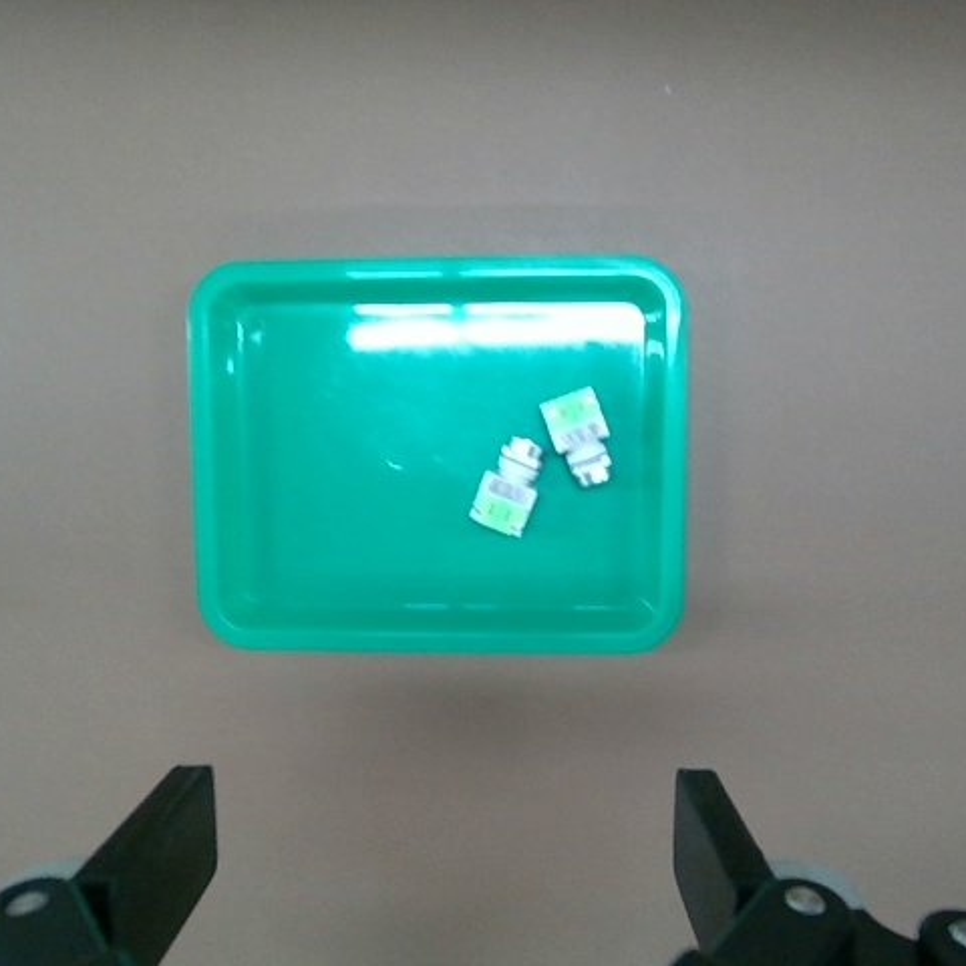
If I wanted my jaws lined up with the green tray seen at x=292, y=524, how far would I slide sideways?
Left: 0.138 m.
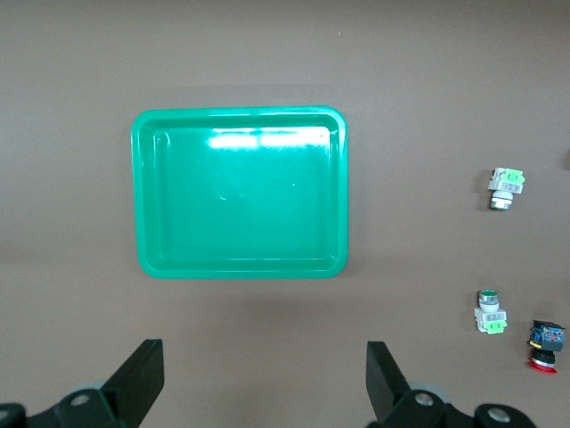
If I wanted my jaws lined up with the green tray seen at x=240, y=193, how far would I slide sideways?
Left: 0.067 m.
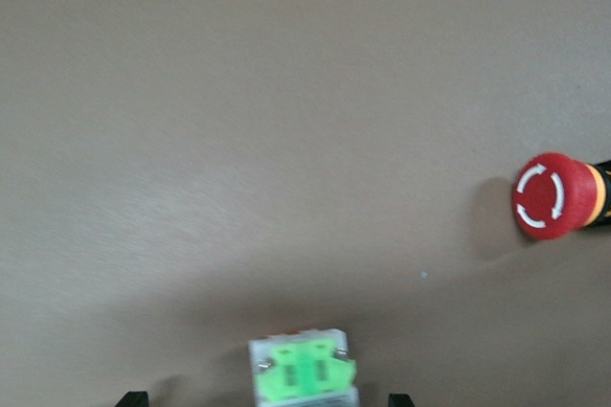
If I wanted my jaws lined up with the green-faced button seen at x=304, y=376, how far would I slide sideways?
Right: 0.014 m.
